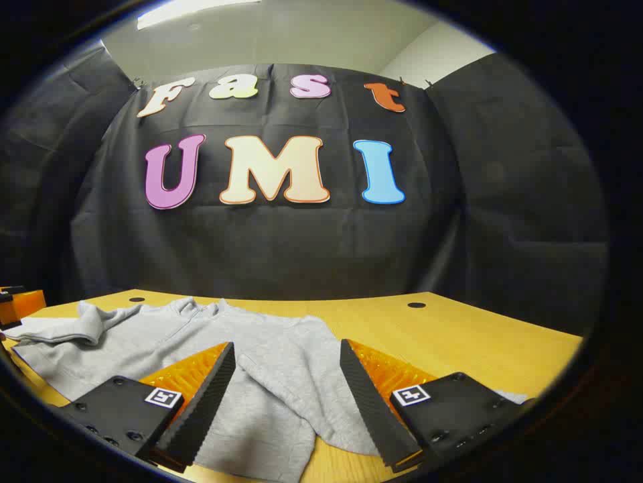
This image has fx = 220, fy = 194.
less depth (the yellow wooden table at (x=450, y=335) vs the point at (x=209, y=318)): the yellow wooden table at (x=450, y=335)
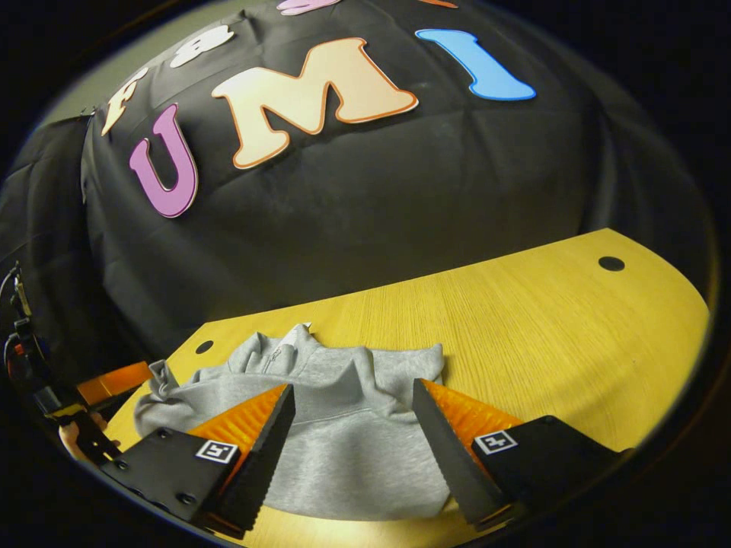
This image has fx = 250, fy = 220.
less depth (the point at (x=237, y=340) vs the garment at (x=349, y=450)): the garment at (x=349, y=450)
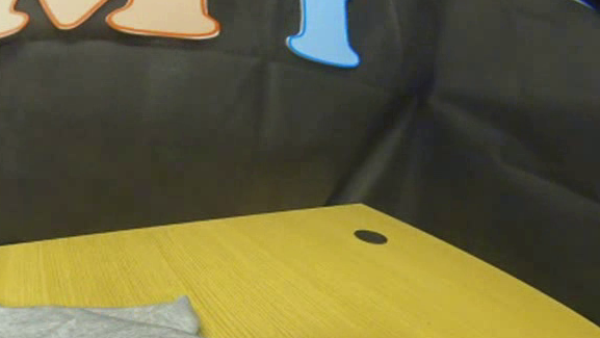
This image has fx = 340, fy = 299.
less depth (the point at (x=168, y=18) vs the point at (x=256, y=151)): the point at (x=168, y=18)
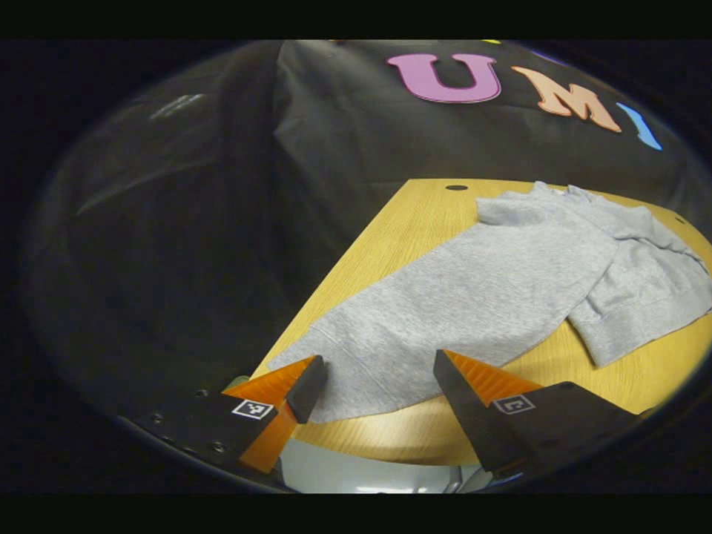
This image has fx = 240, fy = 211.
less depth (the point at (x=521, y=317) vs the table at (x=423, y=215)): the point at (x=521, y=317)
